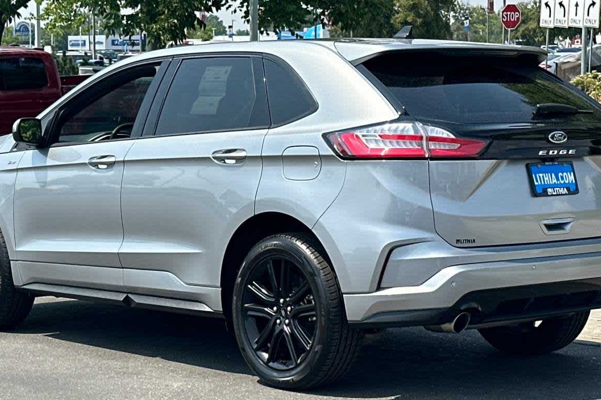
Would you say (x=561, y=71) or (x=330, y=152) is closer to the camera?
(x=330, y=152)

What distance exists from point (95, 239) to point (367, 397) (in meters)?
2.08

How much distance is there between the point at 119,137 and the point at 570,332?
2876mm

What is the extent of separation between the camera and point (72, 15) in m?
48.8

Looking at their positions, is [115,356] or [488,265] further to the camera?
[115,356]

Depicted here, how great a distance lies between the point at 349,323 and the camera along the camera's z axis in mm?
6229

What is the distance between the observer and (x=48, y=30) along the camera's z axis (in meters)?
59.5

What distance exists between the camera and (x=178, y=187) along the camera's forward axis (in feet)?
23.0

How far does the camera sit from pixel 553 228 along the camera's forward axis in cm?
632

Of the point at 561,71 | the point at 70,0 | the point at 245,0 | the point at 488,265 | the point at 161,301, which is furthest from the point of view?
the point at 561,71

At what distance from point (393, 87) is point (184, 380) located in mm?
1949

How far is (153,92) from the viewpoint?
7.44 m

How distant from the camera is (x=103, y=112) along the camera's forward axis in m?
7.88

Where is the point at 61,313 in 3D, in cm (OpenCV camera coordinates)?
(-173, 82, 920)

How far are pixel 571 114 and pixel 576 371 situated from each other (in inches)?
59.0

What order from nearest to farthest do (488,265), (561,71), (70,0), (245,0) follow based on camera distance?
(488,265), (245,0), (70,0), (561,71)

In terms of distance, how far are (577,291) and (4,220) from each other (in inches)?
148

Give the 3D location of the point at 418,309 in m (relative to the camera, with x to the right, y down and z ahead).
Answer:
(0.55, 0.52, 6.03)

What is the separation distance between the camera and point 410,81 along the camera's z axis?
6.39 meters

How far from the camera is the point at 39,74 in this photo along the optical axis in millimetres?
20382

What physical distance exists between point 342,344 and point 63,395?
145 centimetres

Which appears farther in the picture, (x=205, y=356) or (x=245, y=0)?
(x=245, y=0)

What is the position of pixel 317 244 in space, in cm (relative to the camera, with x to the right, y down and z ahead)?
(9, 22, 636)
